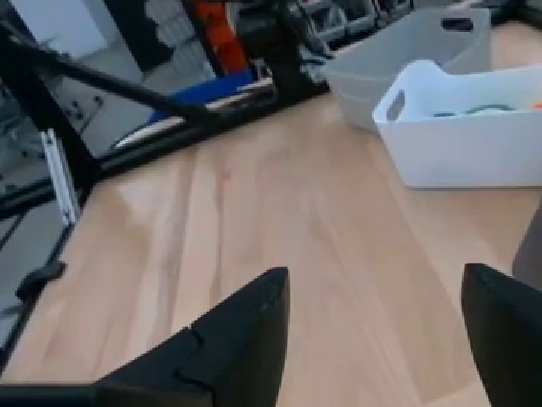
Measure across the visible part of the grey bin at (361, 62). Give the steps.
Physical size ≈ 21.3 cm
Opposite edges: (337, 102), (489, 19)
Size in the image = √((489 − 337)² + (102 − 19)²) = 173 px
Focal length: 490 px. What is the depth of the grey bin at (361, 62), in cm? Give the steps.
Distance from the camera = focal length × physical size / size in the image = 490 × 21.3 / 173 = 60.3 cm
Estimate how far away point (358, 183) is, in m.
0.532
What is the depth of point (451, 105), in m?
0.539
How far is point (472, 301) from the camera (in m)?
0.099
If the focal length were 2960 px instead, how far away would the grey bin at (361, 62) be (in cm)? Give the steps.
Distance from the camera = focal length × physical size / size in the image = 2960 × 21.3 / 173 = 364.4 cm
